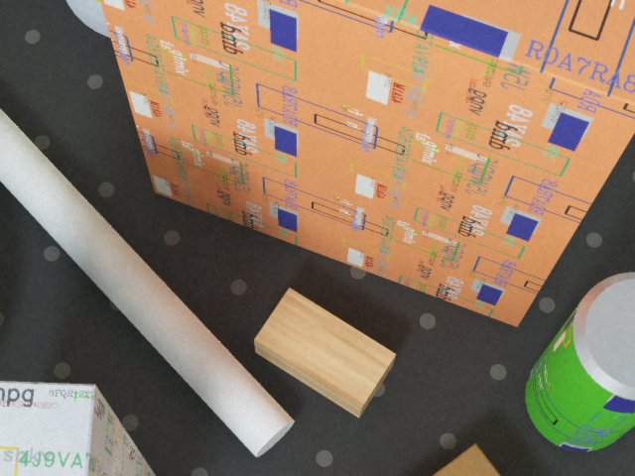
Give me the depth of the block seen at column 323, row 352.
a. 1.124 meters
b. 0.400 meters
c. 0.671 meters
d. 1.882 meters
c
How far is the spot at pixel column 217, row 415 from me, looking through this camera?
a. 4.281 meters
b. 0.673 meters
c. 1.247 meters
d. 2.310 meters
b
Identify the one closer to the camera: the can seen at column 588, row 371 or the spot at pixel column 541, row 347.
a. the can seen at column 588, row 371
b. the spot at pixel column 541, row 347
a
depth of the spot at pixel column 137, row 166
a. 0.306 meters
b. 0.471 meters
c. 0.726 meters
d. 1.117 meters
c
